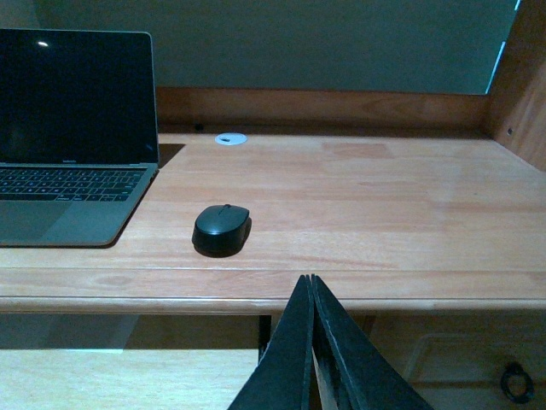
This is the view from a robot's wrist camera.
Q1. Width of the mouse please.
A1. Something like 6.5 centimetres.

